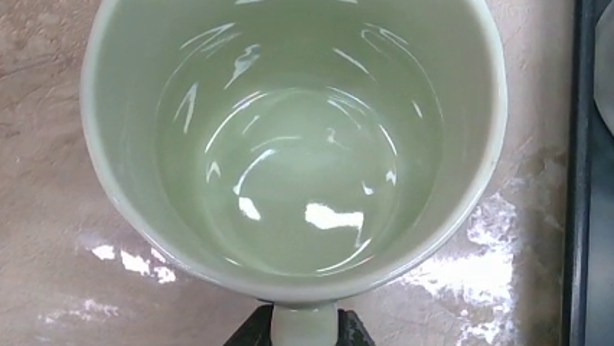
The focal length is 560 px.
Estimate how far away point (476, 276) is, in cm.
19.7
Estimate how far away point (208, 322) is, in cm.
19.0
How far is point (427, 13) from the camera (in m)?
0.130
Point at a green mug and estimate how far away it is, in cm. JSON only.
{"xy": [294, 100], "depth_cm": 16.9}
